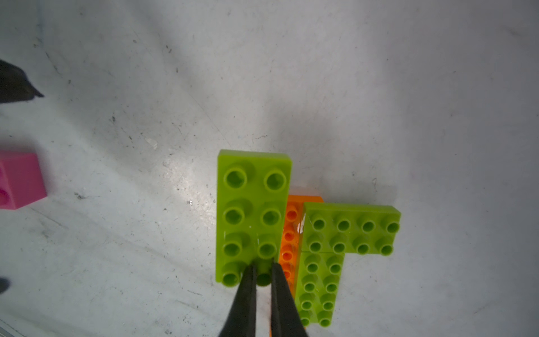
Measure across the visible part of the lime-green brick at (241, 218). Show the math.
Real span ≈ 3.2 cm
Edge pixels: (216, 217), (284, 222)
Span in pixels = √((284 − 216)² + (222 − 217)²) = 68 px
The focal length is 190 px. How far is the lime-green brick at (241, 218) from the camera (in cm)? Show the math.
Depth = focal length × real span ÷ span in pixels = 190 × 3.2 ÷ 68 = 8.9 cm
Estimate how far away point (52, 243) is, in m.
0.150
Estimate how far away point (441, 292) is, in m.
0.171
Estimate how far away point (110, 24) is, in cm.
11.1
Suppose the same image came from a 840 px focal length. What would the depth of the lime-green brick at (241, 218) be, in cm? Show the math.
Depth = focal length × real span ÷ span in pixels = 840 × 3.2 ÷ 68 = 39.5 cm
